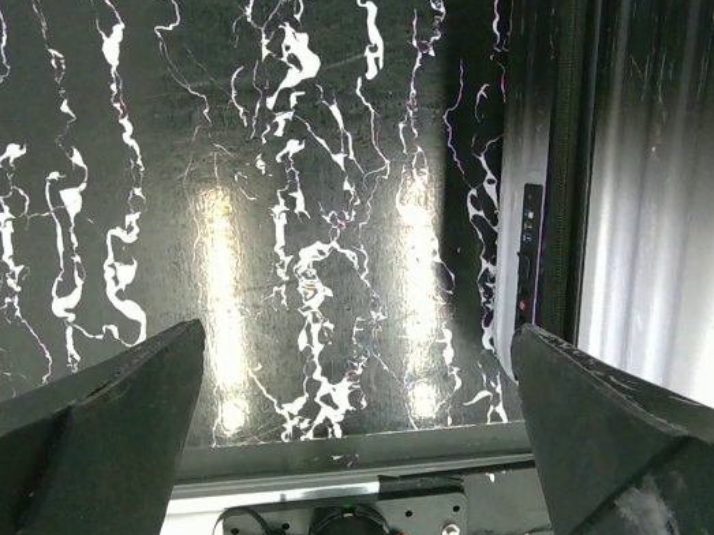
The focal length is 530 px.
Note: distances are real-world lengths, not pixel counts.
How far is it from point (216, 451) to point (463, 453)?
0.201 m

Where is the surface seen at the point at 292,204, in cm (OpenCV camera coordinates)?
(-4.7, -4.7, 39.0)

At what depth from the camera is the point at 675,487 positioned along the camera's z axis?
0.235ft

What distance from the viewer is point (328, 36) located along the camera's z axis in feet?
1.214

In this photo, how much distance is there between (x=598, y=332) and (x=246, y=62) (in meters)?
0.284

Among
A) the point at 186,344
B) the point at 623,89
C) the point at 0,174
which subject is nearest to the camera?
the point at 186,344

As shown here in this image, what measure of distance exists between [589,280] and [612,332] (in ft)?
0.090

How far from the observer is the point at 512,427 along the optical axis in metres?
0.445

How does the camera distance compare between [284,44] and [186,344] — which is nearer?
[186,344]

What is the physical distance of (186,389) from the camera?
13.4cm

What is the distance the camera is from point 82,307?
387mm

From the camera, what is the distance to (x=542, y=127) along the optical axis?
299 millimetres

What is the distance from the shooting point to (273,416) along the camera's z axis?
0.419 meters

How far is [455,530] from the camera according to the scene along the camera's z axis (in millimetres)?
450

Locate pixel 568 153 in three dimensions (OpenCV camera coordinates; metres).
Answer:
(0.108, -0.058, 0.269)

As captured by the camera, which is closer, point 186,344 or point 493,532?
point 186,344

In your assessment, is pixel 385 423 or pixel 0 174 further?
pixel 385 423

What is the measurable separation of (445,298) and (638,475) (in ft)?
1.104

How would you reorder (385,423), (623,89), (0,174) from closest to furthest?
1. (623,89)
2. (0,174)
3. (385,423)

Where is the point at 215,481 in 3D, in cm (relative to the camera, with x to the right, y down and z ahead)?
(-11.3, 17.0, 42.4)

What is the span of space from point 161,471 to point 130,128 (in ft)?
1.011

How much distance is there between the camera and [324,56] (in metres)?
0.372

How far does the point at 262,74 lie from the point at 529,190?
0.649ft
